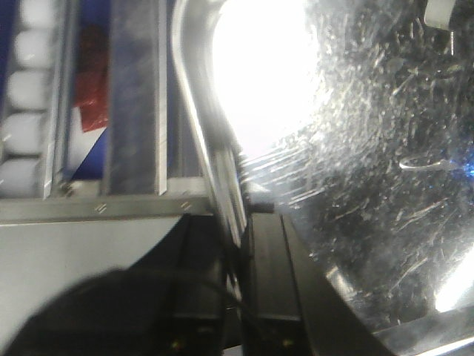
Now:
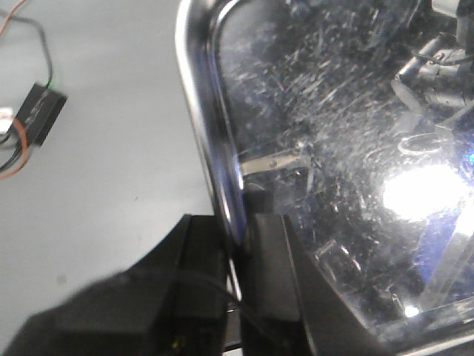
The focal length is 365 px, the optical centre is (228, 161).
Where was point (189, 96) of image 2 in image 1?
[188, 100]
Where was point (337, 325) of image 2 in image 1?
on the gripper
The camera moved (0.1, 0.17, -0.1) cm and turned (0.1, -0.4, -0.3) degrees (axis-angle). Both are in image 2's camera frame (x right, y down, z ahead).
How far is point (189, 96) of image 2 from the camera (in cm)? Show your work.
Same point in image 1: (188, 100)
Lens distortion: small
Corrected for the turn = (188, 100) rotated by (-0.1, 0.4, 0.3) degrees = (191, 100)
Disparity in y = 100 - 96 = 4 px, too small to triangulate
Estimated depth ≈ 13.5 cm
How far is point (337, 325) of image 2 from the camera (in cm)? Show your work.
Same point in image 1: it moves with the camera, so can't triangulate
Estimated depth ≈ 7.0 cm
